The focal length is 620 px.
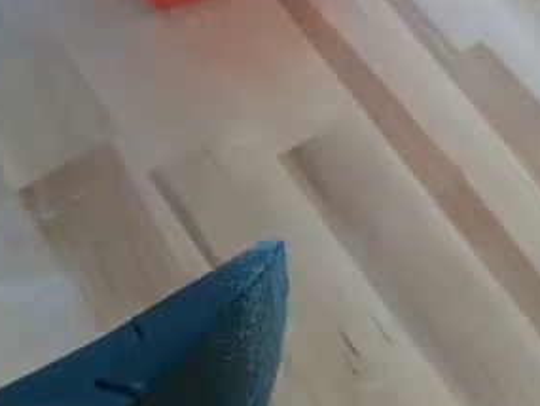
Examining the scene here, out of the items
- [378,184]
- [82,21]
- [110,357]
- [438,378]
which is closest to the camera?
[110,357]

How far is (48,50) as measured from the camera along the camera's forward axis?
28.0 cm

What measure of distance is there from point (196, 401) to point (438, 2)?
0.257 metres

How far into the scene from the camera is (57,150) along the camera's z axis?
10.48 inches

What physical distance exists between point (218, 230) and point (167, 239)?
0.064 feet

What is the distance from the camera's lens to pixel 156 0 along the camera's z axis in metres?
0.275

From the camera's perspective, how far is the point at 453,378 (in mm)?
233

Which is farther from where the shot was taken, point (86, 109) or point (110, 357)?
point (86, 109)

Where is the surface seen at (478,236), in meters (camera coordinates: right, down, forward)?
(0.087, 0.014, 0.249)

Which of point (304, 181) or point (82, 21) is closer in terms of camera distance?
point (304, 181)

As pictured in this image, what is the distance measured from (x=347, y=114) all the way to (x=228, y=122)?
0.051 meters

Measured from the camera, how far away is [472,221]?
0.251 m

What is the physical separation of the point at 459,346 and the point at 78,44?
0.203 meters

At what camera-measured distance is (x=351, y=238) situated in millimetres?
251

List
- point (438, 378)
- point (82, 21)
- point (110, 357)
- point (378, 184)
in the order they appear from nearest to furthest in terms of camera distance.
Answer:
point (110, 357)
point (438, 378)
point (378, 184)
point (82, 21)

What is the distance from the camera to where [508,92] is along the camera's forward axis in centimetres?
26.9

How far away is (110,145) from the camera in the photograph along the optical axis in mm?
266

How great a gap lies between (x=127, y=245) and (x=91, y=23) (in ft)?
0.333

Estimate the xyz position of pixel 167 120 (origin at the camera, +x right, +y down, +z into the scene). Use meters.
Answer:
(-0.041, -0.035, 0.269)

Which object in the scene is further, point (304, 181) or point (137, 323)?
point (304, 181)

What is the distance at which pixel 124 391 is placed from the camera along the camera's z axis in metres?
0.065

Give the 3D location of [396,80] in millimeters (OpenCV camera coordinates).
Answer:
(58, -56, 272)

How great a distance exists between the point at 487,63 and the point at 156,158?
154mm
